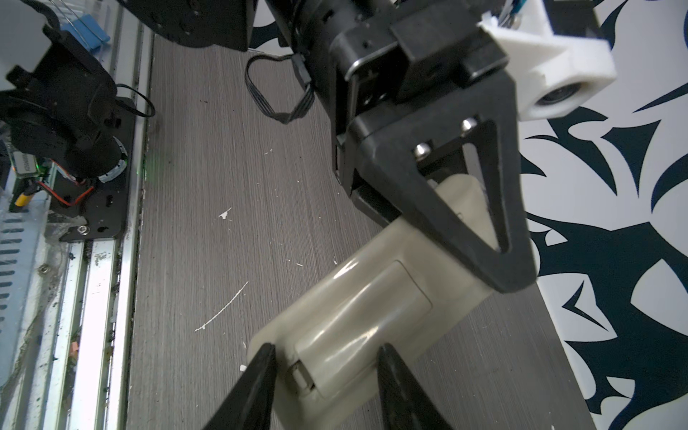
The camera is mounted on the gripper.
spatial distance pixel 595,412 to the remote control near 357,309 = 0.689 meters
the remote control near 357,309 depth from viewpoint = 0.099 meters
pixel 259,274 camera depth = 0.337 meters
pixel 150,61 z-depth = 0.396 meters
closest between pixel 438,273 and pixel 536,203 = pixel 438,273
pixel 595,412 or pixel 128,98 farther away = pixel 595,412
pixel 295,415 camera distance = 0.092 meters
